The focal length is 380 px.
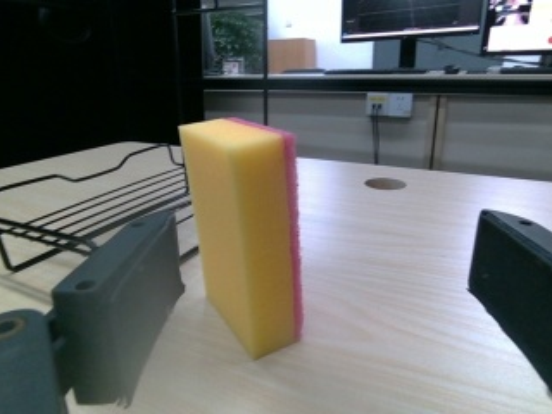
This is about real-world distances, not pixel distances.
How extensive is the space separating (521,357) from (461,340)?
0.091 ft

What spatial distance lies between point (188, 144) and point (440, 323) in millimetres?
169

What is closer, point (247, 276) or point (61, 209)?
point (247, 276)

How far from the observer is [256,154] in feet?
0.503

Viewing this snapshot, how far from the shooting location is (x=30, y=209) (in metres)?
0.407

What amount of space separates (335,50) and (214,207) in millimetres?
4021

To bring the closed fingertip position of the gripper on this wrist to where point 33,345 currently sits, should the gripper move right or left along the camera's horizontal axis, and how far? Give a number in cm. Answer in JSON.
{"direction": "left", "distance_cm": 4.8}

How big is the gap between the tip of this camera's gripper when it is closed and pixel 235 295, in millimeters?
92

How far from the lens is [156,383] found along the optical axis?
0.178 meters

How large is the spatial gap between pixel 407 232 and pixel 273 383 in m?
0.194

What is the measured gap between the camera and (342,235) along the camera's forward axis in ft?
1.037

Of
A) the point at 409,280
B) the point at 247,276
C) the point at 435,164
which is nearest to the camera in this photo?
the point at 247,276

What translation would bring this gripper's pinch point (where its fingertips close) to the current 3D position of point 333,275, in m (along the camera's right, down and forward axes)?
(0.026, 0.041, 0.147)

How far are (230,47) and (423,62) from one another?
37.97 inches

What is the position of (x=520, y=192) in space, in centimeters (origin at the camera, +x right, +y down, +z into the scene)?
(27.0, -1.6, 40.0)

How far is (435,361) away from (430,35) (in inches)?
64.95

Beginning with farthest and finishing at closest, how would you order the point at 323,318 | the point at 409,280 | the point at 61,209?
1. the point at 61,209
2. the point at 409,280
3. the point at 323,318

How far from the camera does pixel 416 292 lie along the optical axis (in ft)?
0.771

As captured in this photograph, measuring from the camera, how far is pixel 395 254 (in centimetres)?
28.2

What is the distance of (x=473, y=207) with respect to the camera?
1.187ft

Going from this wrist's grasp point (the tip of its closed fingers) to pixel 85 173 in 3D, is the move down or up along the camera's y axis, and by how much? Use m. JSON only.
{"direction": "up", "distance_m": 0.054}

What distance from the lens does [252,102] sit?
1630 mm

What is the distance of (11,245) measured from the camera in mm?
326

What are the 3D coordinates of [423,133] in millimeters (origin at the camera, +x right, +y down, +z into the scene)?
(547, -272, 1364)

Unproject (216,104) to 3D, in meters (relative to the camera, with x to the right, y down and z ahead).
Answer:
(-0.268, -0.466, 1.714)

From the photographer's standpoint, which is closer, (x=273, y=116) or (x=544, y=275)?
(x=544, y=275)

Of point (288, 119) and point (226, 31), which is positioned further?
point (226, 31)
